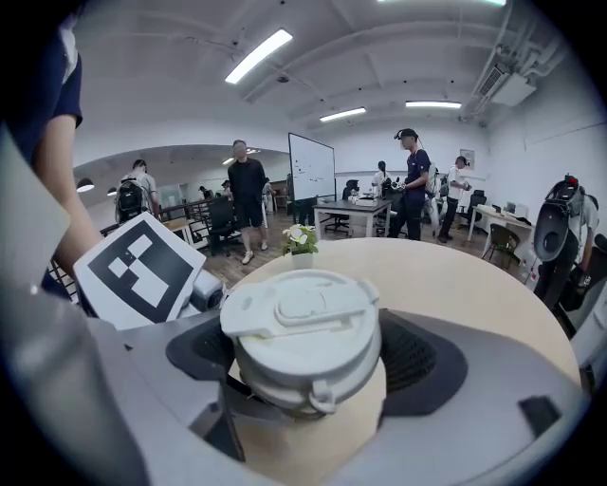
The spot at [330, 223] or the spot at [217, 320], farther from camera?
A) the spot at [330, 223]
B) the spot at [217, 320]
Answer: A)
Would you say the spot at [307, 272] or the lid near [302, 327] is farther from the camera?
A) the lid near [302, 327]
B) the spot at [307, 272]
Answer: B)
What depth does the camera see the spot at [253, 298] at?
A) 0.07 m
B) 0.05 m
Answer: A)
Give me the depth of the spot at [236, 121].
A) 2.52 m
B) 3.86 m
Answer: A)
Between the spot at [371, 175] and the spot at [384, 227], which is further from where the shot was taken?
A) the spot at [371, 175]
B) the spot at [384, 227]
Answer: A)
